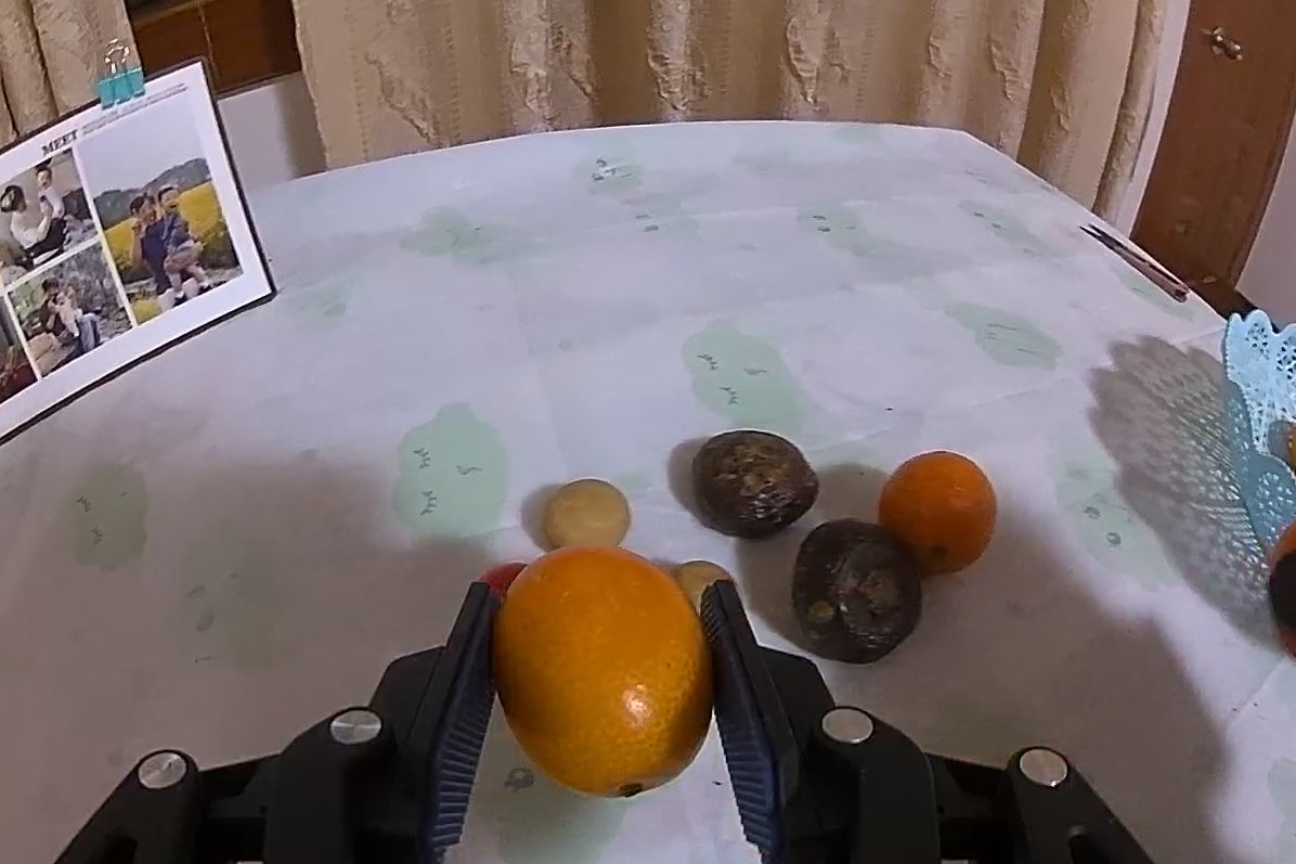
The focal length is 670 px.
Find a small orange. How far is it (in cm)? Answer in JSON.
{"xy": [935, 503], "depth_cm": 17.9}
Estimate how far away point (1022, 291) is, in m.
0.323
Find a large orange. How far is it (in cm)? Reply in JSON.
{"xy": [598, 641], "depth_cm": 9.6}
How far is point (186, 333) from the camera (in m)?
0.309
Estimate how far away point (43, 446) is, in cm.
25.3
